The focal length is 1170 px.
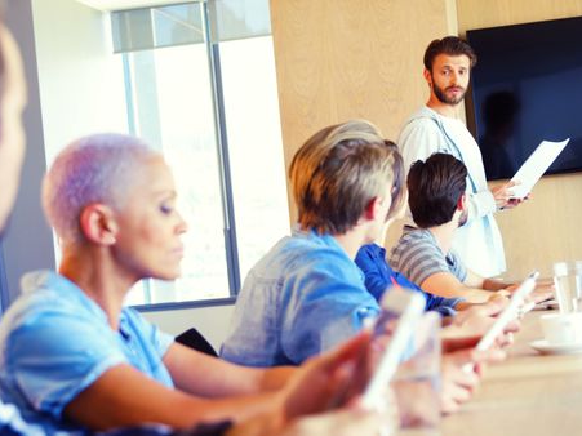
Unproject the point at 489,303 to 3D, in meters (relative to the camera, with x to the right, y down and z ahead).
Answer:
(0.46, 0.20, 2.71)

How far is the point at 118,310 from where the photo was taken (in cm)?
171

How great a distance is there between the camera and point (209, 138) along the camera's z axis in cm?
835

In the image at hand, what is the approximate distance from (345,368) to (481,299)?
247cm

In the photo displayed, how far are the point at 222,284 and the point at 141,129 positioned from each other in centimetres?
129

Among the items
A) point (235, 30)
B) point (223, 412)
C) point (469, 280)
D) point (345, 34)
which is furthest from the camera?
point (235, 30)

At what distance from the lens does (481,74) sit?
232 inches

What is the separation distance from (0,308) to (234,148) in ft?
12.4

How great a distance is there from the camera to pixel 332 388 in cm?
105

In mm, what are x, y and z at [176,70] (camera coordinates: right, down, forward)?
(-824, -1060, 8356)

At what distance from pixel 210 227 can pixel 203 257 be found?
23 cm

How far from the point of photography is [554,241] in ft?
19.4

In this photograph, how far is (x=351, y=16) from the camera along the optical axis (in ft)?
18.4

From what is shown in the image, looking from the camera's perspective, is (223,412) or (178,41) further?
(178,41)

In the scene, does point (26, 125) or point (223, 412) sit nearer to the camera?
point (223, 412)

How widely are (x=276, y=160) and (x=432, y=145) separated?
12.3 ft

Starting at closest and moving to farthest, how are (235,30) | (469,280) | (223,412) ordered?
(223,412)
(469,280)
(235,30)

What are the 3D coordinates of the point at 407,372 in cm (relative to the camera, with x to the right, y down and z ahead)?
(11, 14, 107)

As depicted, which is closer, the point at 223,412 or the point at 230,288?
the point at 223,412

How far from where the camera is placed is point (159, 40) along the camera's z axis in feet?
27.5

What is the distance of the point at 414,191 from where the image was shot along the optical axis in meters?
3.70

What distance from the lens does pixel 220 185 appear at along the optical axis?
8.37 m

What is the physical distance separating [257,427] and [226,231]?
7295 millimetres
